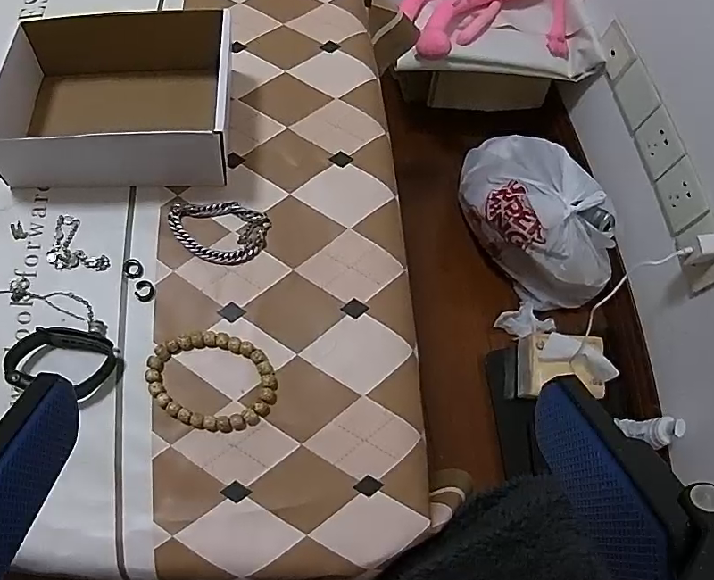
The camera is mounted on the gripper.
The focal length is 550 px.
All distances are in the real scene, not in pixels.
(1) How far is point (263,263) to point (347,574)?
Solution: 221 millimetres
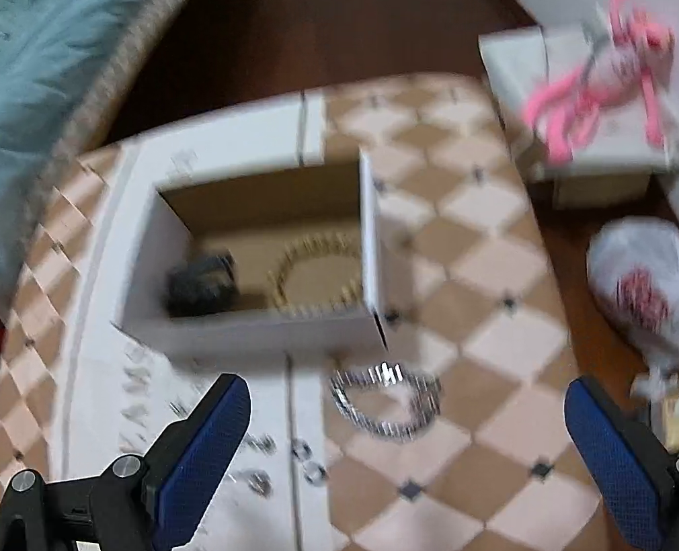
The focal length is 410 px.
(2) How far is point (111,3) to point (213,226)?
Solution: 714 millimetres
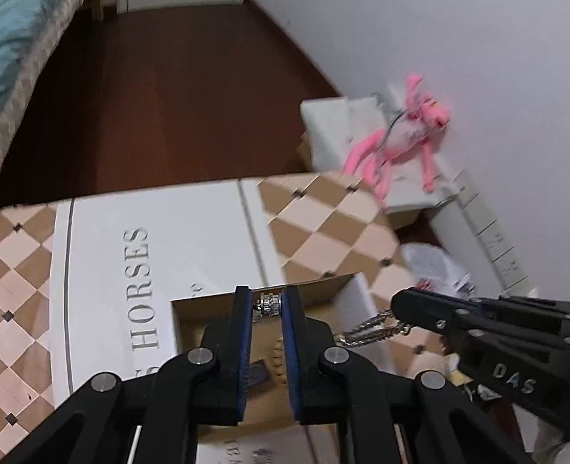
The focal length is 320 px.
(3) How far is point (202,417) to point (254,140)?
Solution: 1105 millimetres
